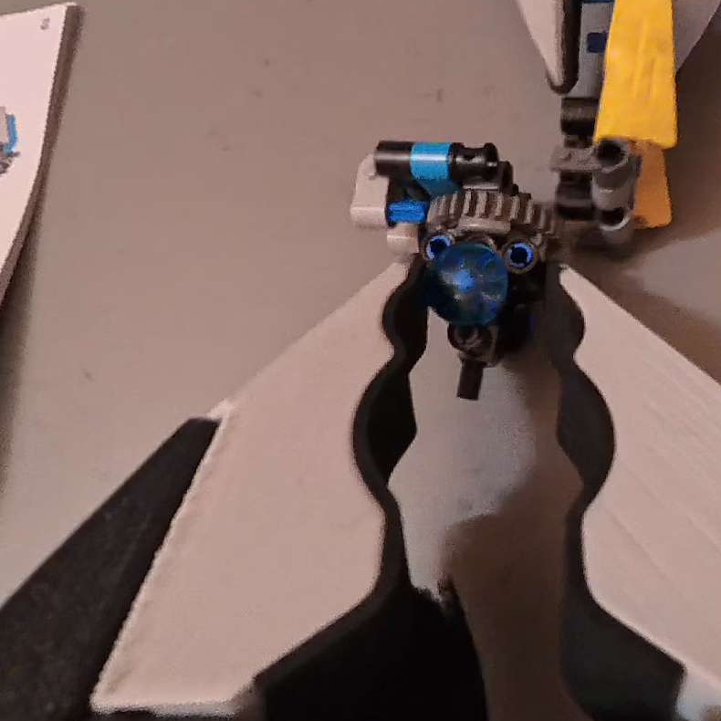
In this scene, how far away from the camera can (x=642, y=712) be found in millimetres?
69

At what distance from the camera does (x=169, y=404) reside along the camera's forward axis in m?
0.199

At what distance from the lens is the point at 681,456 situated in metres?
0.083

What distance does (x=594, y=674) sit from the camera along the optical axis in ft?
0.241

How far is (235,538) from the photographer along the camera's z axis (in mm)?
82
